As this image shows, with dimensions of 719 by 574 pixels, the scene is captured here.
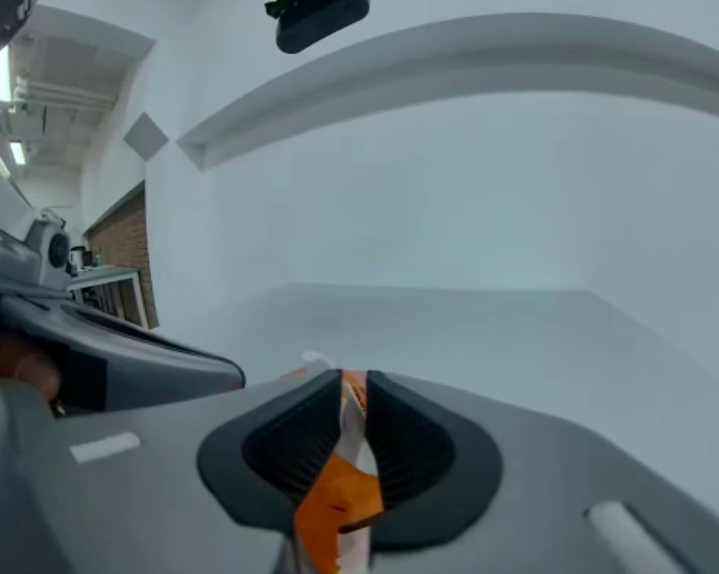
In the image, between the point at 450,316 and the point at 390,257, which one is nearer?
the point at 450,316

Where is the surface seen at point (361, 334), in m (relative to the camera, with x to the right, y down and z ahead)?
(0.003, 0.092, 0.447)

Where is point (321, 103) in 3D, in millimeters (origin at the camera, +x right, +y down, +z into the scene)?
(-147, -668, 692)

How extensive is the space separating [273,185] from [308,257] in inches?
13.45

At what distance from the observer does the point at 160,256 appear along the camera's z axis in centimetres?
105.5

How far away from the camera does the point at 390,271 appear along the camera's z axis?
2.454 feet

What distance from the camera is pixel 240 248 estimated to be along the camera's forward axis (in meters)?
1.026

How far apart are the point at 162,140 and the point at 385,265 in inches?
52.00

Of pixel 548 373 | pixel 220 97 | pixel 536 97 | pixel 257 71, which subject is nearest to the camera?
pixel 548 373

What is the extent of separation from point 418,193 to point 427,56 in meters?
0.451

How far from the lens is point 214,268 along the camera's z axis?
115.8 cm

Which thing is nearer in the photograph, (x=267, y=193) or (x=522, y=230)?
(x=522, y=230)

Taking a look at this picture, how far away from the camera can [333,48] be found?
0.470 metres

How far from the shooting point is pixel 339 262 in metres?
0.819

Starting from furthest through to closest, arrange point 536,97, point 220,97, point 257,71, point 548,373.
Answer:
point 220,97
point 257,71
point 536,97
point 548,373

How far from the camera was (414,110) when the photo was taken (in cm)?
57.9

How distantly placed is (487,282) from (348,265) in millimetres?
452

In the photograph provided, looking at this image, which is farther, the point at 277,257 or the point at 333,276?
the point at 277,257

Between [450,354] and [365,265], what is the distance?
1.574 feet

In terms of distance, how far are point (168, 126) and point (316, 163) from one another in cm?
89.9

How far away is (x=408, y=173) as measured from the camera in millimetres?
641

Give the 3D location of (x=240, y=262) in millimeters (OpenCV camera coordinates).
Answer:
(-572, -109, 1047)

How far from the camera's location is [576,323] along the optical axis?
1.162ft
